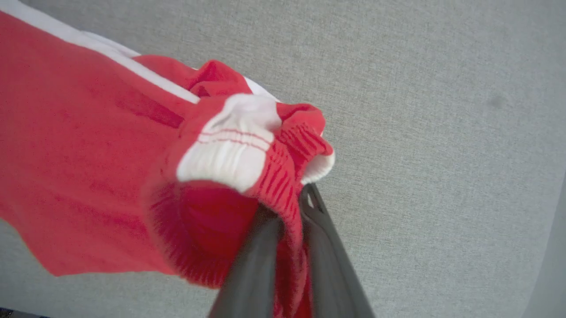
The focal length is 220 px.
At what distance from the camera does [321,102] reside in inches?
6.66

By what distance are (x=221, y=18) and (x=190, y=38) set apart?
0.087 ft

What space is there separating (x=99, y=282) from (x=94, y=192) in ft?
0.25

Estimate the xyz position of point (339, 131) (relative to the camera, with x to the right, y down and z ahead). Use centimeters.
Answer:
(4.4, -2.1, 17.3)

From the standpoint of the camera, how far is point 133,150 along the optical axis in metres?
0.14

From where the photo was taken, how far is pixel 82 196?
13.8 centimetres

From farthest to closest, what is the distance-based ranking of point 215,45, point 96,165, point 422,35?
point 422,35
point 215,45
point 96,165

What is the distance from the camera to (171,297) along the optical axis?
0.17 metres

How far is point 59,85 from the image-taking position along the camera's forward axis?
0.421ft

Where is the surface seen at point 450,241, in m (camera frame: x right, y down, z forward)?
(0.153, 0.077, 0.198)

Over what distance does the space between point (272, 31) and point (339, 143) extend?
100mm

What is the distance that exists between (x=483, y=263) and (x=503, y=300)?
0.06 meters

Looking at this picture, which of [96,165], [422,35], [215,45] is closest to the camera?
[96,165]

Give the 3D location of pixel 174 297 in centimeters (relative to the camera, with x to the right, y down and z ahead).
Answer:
(-8.5, 10.9, 16.6)

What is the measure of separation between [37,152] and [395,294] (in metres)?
0.29

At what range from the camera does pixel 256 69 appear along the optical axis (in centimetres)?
16.1

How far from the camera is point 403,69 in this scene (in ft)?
0.60

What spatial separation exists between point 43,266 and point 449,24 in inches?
15.16

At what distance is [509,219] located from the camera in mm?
211

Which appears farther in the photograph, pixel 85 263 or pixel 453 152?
pixel 453 152

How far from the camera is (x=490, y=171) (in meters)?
0.20

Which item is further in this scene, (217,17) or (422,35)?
(422,35)
